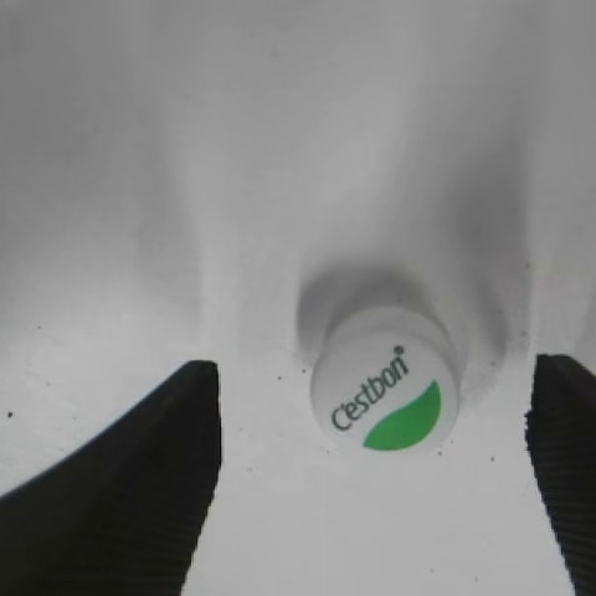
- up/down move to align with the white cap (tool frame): 0.6 centimeters up
